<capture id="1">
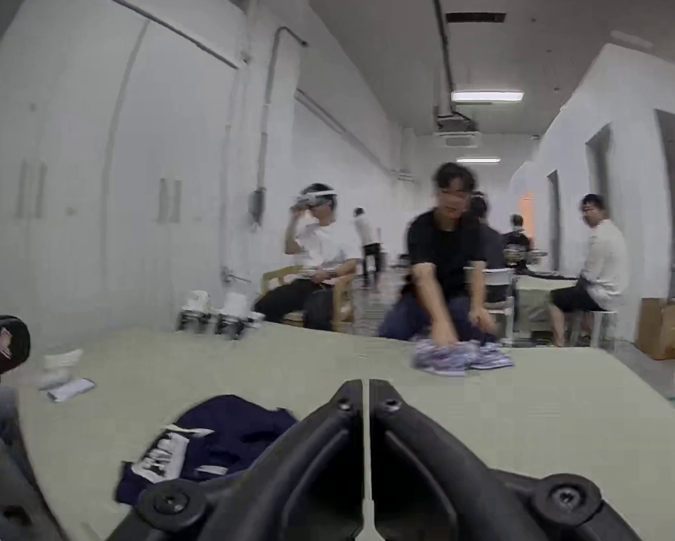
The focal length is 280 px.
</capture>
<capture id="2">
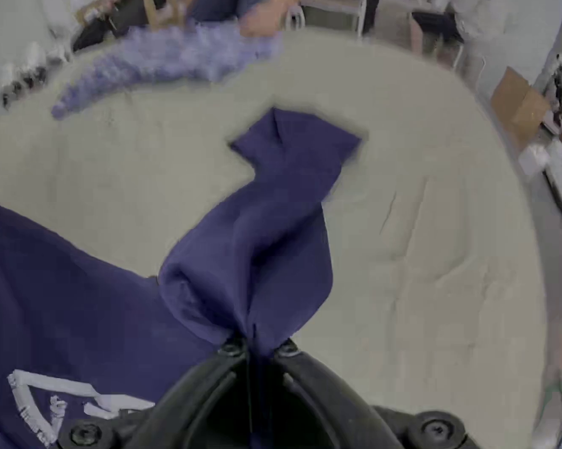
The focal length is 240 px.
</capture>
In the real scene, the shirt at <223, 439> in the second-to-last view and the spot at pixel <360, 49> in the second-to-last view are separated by 7.13 m, point to point.
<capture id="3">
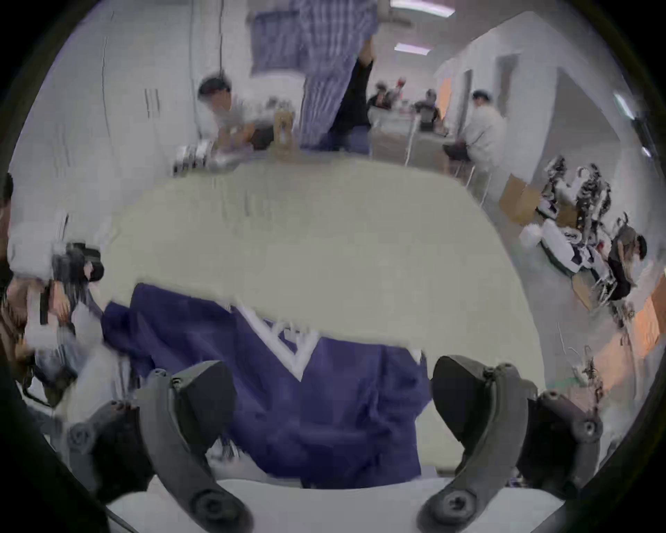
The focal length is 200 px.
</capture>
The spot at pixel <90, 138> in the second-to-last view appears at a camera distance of 0.33 m.
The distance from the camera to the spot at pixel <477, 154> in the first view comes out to 7.37 m.
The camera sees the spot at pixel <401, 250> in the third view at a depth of 0.45 m.
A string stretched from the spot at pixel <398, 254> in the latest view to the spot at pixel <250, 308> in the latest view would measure 0.34 m.
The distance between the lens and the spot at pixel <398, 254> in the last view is 0.44 m.
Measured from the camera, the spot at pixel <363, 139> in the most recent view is 1.09 m away.
